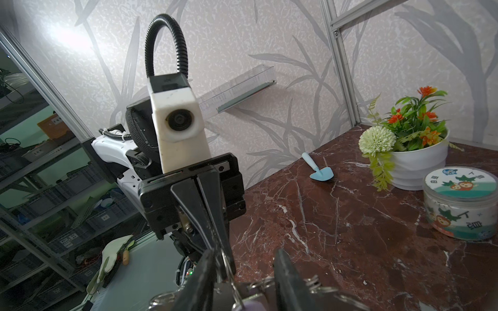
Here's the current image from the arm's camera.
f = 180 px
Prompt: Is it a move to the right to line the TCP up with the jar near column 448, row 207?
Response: yep

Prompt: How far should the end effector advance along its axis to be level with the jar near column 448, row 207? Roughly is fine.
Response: 16 centimetres or so.

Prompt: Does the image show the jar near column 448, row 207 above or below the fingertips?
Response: The jar near column 448, row 207 appears above the fingertips in the image.

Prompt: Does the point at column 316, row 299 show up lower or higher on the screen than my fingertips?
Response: The point at column 316, row 299 is lower in the 2D image.

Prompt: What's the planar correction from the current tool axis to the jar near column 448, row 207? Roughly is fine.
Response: Shift 34 centimetres to the right and 11 centimetres down.

